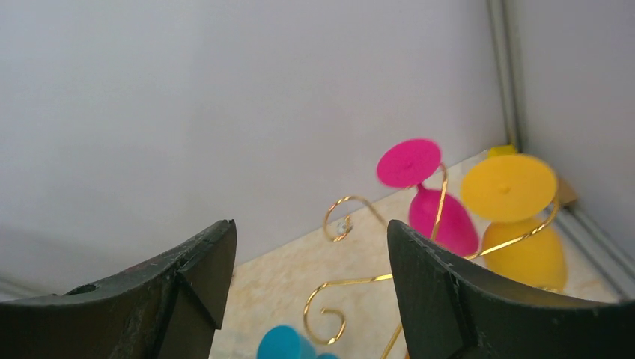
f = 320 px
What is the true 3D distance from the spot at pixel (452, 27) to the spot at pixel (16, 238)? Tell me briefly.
Roughly 99.1 cm.
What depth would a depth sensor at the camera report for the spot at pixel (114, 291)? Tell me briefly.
Looks like 7.0 cm.
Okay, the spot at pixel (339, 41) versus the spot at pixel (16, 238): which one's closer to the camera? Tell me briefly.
The spot at pixel (339, 41), by the look of it.
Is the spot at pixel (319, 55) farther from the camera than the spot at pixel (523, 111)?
Nope.
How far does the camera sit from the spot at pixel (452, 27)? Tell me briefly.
It's roughly 53.4 cm from the lens.
